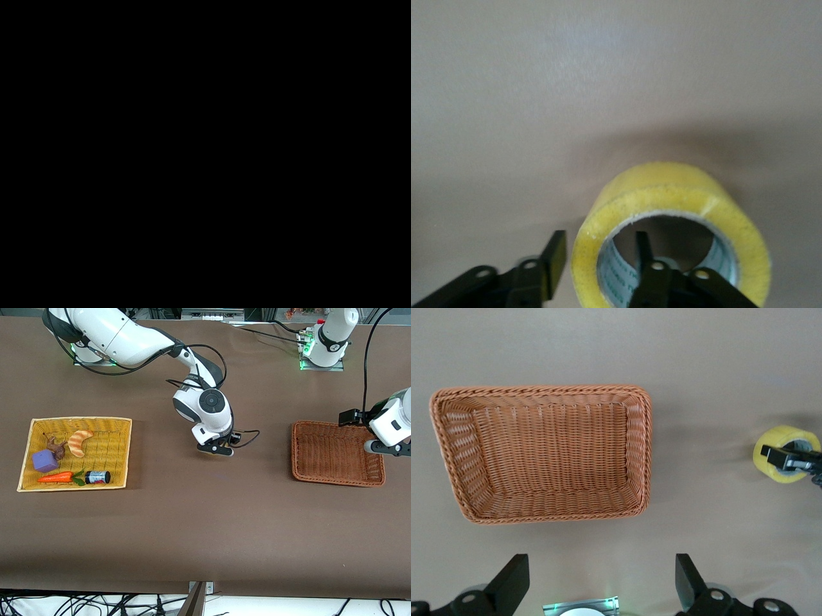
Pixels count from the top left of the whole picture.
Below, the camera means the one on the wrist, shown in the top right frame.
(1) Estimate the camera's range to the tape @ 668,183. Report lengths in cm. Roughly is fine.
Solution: Its depth is about 13 centimeters.
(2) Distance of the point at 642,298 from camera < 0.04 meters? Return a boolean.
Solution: False
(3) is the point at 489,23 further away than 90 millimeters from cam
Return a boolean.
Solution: True
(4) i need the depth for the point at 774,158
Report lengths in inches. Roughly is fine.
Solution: About 7 inches from the camera.
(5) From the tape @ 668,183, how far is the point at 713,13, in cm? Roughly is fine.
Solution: I get 11 centimeters.
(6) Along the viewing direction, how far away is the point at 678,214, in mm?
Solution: It's about 126 millimeters away.
